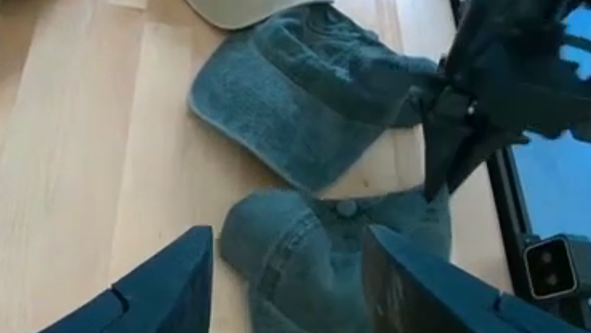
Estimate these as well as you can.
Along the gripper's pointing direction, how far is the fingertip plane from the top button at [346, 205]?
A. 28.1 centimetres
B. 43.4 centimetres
A
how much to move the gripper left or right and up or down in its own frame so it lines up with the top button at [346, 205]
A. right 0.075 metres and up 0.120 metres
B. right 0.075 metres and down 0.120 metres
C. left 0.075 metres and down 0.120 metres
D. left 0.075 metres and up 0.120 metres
B
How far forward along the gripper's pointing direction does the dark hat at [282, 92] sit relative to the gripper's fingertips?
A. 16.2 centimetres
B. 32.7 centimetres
B
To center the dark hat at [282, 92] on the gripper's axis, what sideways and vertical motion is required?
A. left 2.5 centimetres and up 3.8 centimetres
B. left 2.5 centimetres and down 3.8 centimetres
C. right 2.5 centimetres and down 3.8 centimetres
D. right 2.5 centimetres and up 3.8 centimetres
C
